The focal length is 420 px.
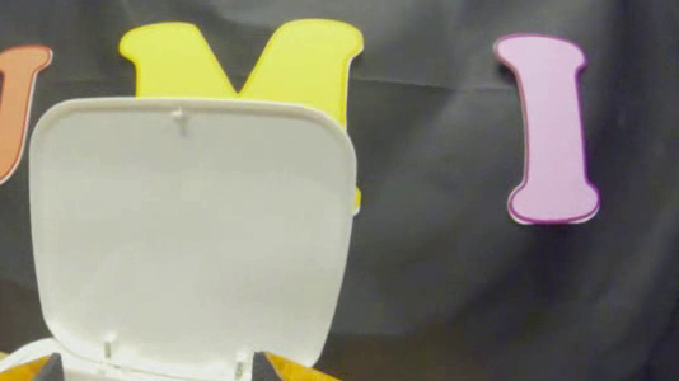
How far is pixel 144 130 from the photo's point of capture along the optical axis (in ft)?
0.641

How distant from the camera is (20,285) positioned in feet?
1.609

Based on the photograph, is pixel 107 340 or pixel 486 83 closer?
pixel 107 340

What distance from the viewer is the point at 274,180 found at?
8.36 inches

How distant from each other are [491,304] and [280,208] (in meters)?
0.477

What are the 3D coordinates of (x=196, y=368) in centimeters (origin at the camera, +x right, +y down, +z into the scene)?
(-8.4, 13.6, 23.2)

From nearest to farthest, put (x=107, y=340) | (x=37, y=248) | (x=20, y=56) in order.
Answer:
(x=37, y=248) < (x=107, y=340) < (x=20, y=56)

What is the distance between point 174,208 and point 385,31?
1.497 feet

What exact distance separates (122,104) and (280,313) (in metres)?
0.164

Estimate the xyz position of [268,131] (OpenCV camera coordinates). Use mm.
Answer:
(-36, -35, 206)

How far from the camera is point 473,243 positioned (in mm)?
548

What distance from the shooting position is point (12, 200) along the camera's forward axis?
1.593ft

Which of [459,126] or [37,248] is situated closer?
[37,248]

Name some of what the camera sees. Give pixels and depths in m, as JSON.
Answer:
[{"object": "upright lid", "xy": [191, 234], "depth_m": 0.213}]

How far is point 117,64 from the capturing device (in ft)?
1.653

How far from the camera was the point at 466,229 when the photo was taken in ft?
1.795

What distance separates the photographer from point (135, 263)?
0.696 feet

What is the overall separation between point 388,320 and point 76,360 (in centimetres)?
42.5
